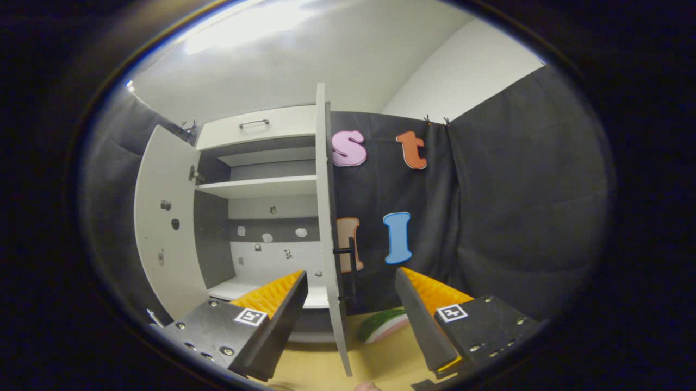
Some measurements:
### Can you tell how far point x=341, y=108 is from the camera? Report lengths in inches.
112.6 inches

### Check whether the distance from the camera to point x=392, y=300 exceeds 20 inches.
yep

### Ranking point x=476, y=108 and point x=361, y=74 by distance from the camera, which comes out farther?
point x=361, y=74

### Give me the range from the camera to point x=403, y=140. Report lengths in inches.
41.2 inches

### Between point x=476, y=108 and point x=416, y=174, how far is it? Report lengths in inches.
32.2 inches

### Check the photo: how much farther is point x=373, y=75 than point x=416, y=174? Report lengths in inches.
40.6 inches

